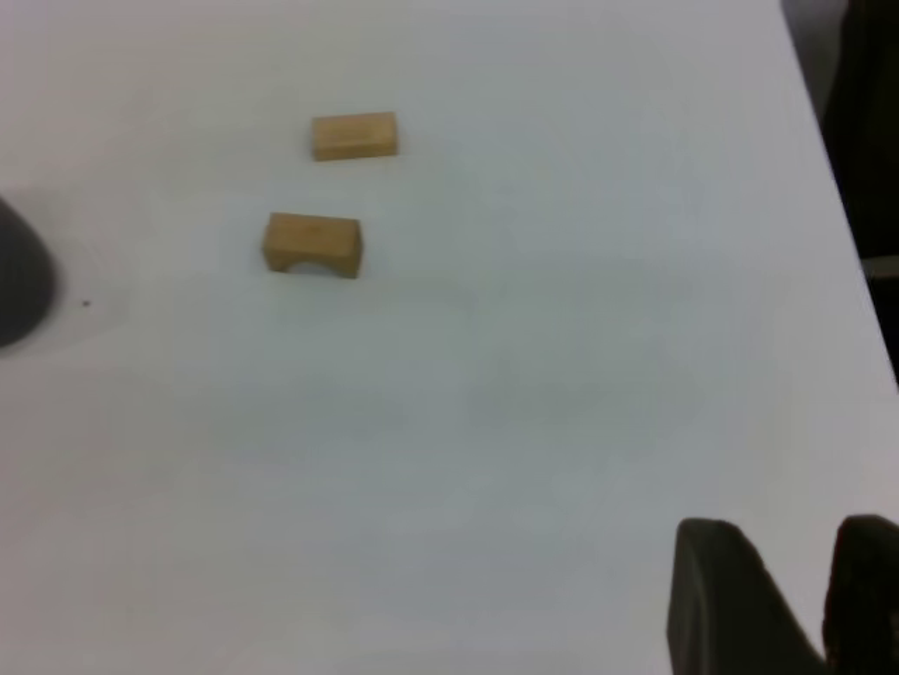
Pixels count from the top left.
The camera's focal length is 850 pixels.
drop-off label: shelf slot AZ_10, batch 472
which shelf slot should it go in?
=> AZ_10
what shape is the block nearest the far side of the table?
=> it's a plain rectangular block.
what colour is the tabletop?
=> pale grey or white
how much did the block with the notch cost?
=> can't tell from the photo
